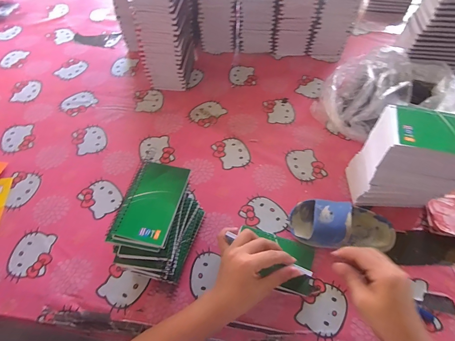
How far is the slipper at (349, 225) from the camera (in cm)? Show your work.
Edges: (288, 221), (395, 230)
Real span across the view ≈ 18.4 cm
Span in pixels = √((395 - 288)² + (230 - 221)²) = 107 px
Focal length ≈ 280 px
Distance = focal length · real span / span in pixels = 280 · 18.4 / 107 = 48.1 cm
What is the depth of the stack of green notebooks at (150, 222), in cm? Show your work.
Edges: (185, 168), (141, 275)
Real span across the view ≈ 19.1 cm
Span in pixels = √((185 - 141)² + (275 - 168)²) = 116 px
Distance = focal length · real span / span in pixels = 280 · 19.1 / 116 = 46.1 cm
